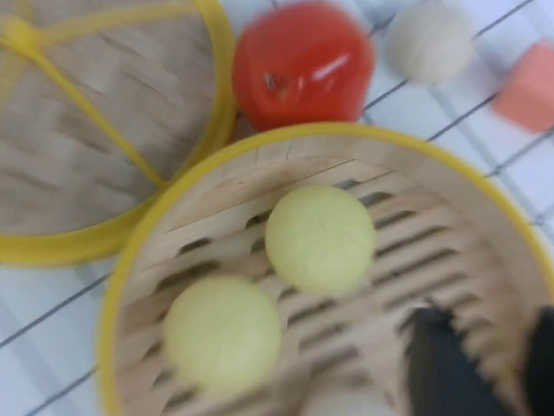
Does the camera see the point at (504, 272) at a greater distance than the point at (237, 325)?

yes

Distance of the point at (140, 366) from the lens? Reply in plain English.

It's 26.4 centimetres away.

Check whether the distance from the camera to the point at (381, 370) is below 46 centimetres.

yes

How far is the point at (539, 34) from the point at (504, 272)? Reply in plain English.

Around 20.7 centimetres.

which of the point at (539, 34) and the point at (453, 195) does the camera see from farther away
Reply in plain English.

My answer is the point at (539, 34).

